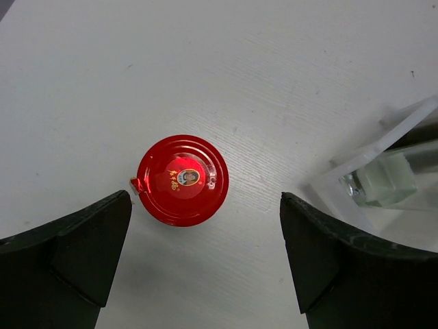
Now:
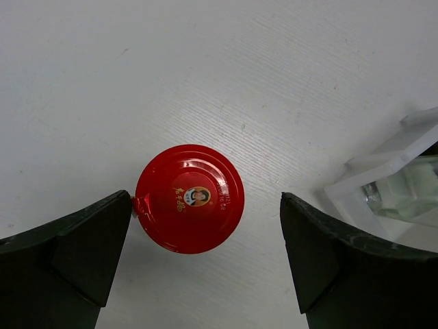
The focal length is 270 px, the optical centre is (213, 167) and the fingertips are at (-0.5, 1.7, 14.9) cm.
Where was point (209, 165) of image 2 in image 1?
[199, 151]
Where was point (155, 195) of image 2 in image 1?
[153, 177]
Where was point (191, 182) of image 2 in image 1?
[183, 165]
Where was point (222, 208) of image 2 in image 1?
[210, 187]
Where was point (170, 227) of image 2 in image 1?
[164, 202]
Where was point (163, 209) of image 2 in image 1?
[160, 188]
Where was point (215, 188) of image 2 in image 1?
[203, 170]
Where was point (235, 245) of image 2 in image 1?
[229, 237]
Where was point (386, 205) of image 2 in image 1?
[369, 198]
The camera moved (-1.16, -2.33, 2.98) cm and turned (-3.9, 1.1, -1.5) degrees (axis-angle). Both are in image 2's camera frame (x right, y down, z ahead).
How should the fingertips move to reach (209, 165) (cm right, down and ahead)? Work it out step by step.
Match in image 1: (199, 151)
Lens distortion: small
With the camera's turn undone = (199, 151) rotated by (3.9, -1.1, 1.5) degrees = (194, 132)
Parallax in y = 132 - 165 = -33 px
Pixels from centre = 132 - 167 = -35 px
Depth = (focal length * move down - pixels from centre * move ahead) / parallax = (270 * (-2.33) - (-35) * 2.98) / (-33) = (-629.1 - (-104.3)) / (-33) = -524.8 / (-33) = 15.9 cm
Right of the camera = (x - centre x) * depth / focal length = (209 - 213) * 15.9 / 270 = -0.2 cm
Down from the camera = (y - centre y) * depth / focal length = (165 - 167) * 15.9 / 270 = -0.1 cm
Offset = (right, down, depth) - fingertips = (-0.2, -0.1, 15.9) - (-0.5, 1.7, 14.9) = (0.3, -1.8, 1.0) cm
Between the fingers? no
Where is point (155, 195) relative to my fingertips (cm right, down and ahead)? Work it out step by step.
Match in image 1: (153, 177)
Lens distortion: small
With the camera's turn undone = (153, 177) rotated by (3.9, -1.1, 1.5) degrees = (148, 157)
Parallax in y = 157 - 195 = -38 px
Pixels from centre = 157 - 167 = -10 px
Depth = (focal length * move down - pixels from centre * move ahead) / parallax = (270 * (-2.33) - (-10) * 2.98) / (-38) = (-629.1 - (-29.8)) / (-38) = -599.3 / (-38) = 15.8 cm
Right of the camera = (x - centre x) * depth / focal length = (155 - 213) * 15.8 / 270 = -3.4 cm
Down from the camera = (y - centre y) * depth / focal length = (195 - 167) * 15.8 / 270 = 1.6 cm
Offset = (right, down, depth) - fingertips = (-3.4, 1.6, 15.8) - (-0.5, 1.7, 14.9) = (-2.9, -0.1, 0.9) cm
Between the fingers? maybe
